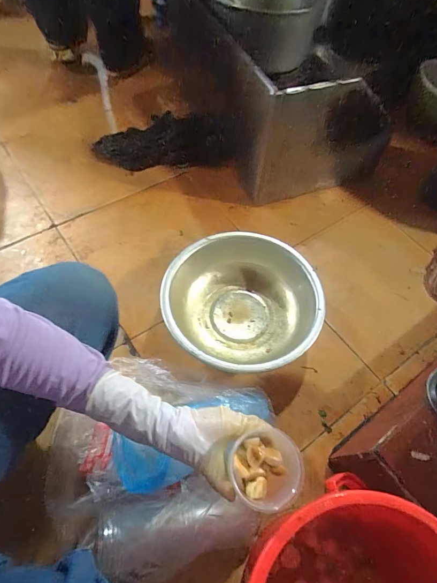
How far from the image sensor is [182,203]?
941mm

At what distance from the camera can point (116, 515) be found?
462 mm

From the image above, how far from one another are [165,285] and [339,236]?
0.518 meters

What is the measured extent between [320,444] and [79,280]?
52.7 cm

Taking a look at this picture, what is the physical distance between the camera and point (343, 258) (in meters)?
0.864

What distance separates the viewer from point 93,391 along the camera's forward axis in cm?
34.7

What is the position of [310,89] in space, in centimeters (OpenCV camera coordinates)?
(20.5, -43.8, 75.1)

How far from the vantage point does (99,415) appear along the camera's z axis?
349 millimetres

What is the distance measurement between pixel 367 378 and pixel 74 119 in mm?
1290

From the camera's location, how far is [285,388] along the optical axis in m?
0.663

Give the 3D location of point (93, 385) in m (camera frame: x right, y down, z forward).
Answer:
(-0.135, 0.103, 0.346)

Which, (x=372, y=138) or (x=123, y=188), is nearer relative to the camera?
(x=372, y=138)

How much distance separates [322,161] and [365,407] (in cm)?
67.3

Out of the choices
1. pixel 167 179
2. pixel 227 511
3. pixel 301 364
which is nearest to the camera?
pixel 227 511

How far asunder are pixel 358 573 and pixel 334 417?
25.5cm

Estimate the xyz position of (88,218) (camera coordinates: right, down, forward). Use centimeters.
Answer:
(-35.8, -19.5, 93.6)

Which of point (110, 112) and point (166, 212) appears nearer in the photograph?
point (166, 212)

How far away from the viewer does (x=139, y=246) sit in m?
0.870

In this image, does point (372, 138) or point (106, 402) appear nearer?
point (106, 402)

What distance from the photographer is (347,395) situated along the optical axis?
655mm

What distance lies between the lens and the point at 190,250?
74.1cm

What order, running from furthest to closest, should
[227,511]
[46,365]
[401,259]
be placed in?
[401,259] → [227,511] → [46,365]

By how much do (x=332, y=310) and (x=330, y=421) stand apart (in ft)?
0.969
